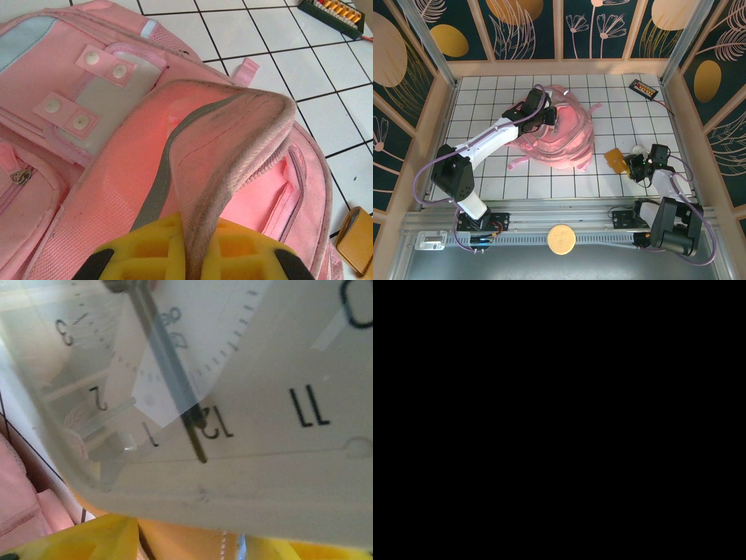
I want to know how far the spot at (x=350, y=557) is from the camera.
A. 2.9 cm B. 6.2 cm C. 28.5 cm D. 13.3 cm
B
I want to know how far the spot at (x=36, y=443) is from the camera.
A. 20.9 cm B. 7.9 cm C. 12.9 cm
A
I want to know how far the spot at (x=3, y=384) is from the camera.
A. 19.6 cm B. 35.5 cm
A
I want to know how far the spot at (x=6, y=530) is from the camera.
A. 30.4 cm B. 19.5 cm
B
